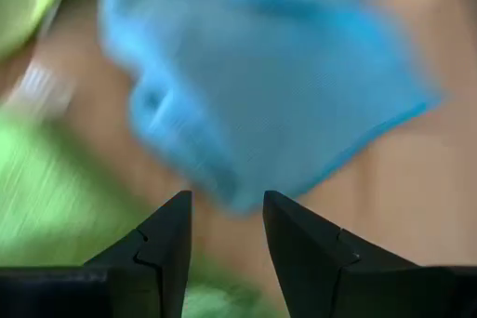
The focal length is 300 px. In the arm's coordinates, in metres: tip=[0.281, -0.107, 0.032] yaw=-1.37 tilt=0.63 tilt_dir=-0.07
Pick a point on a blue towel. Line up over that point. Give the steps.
Blue towel: pixel (280, 79)
Going straight down, the gripper lands at: (206, 213)
Gap right in the picture ≈ 0.046 m
Gap up in the picture ≈ 0.081 m
Picture right, in the arm's axes = (cos(yaw), sin(yaw)) = (cos(-1.37), sin(-1.37)) = (0.199, -0.980)
Picture up, in the arm's axes = (-sin(yaw), cos(yaw)) = (0.980, 0.199)
Move = gap right × picture right + gap up × picture up = 0.046 × (0.199, -0.980) + 0.081 × (0.980, 0.199) = (0.089, -0.029) m
Target = tip + move = (0.281, -0.107) + (0.089, -0.029) = (0.370, -0.136) m
Length of the move = √(0.089² + (-0.029)²) = 0.094 m
Lined up before moving (within 0.02 m)? 0.094 ≥ 0.02, so no
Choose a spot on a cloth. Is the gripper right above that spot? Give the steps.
Cloth: pixel (33, 209)
Going straight down, the gripper lands at: (206, 213)
Gap right in the picture ≈ -0.083 m
Gap up in the picture ≈ 0.000 m
Picture right, in the arm's axes = (cos(yaw), sin(yaw)) = (cos(-1.37), sin(-1.37)) = (0.199, -0.980)
Picture up, in the arm's axes = (-sin(yaw), cos(yaw)) = (0.980, 0.199)
Move = gap right × picture right + gap up × picture up = -0.083 × (0.199, -0.980) + 0.000 × (0.980, 0.199) = (-0.017, 0.081) m
Target = tip + move = (0.281, -0.107) + (-0.017, 0.081) = (0.264, -0.026) m
Length of the move = √((-0.017)² + 0.081²) = 0.083 m
Lined up (within 0.02 m)? 0.083 ≥ 0.02, so no
